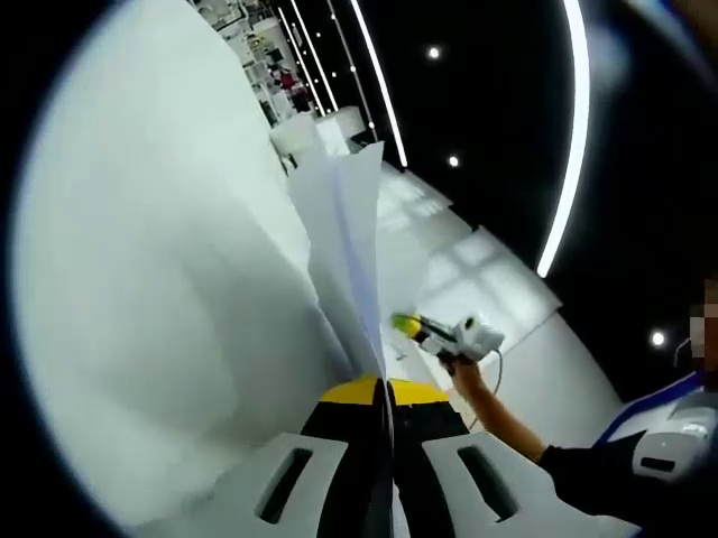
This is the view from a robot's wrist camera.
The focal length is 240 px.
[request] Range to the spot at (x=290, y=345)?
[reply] I'd say 0.15 m.
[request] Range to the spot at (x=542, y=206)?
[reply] I'd say 2.22 m.
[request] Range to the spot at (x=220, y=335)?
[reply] I'd say 0.08 m.
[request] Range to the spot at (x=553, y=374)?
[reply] I'd say 1.84 m.
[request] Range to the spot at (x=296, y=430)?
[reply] I'd say 0.10 m.
